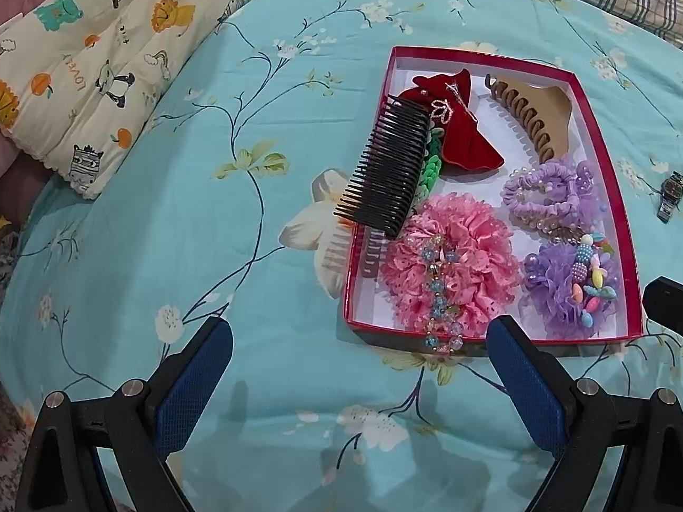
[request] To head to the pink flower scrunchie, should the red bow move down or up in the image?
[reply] down
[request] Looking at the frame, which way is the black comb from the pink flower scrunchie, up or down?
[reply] up
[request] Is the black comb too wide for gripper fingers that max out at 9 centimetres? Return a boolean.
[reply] false
